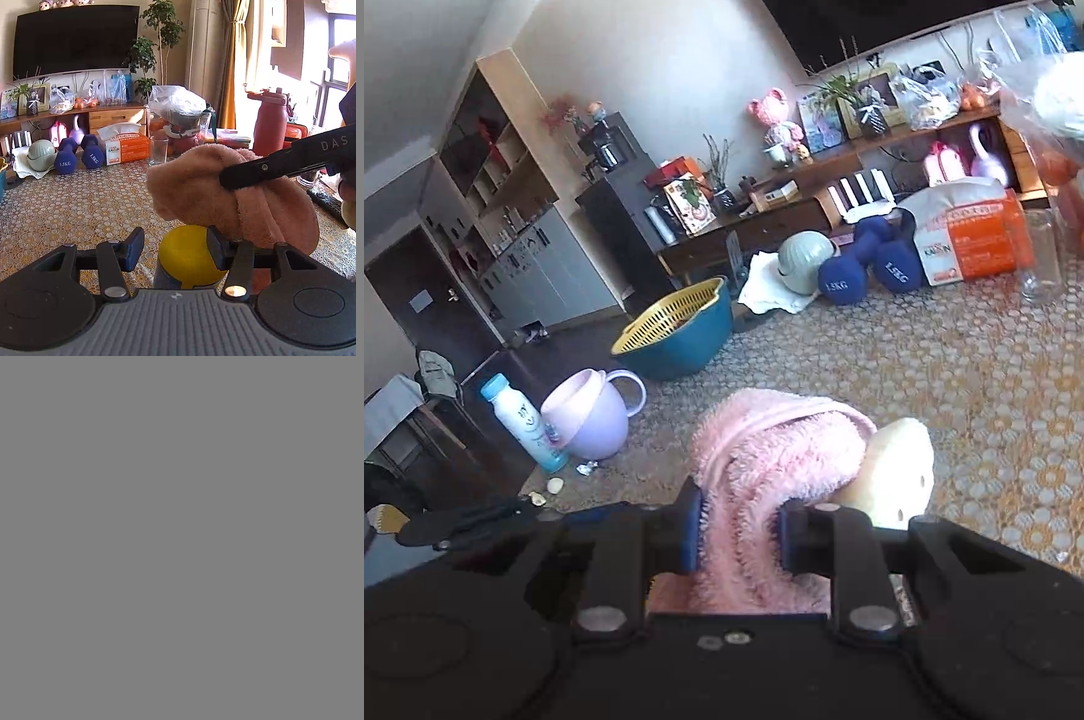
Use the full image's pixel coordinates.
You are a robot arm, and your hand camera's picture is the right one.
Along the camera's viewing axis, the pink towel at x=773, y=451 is 0.12 meters out.
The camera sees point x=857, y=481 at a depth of 0.12 meters.
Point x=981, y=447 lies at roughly 0.29 meters from the camera.
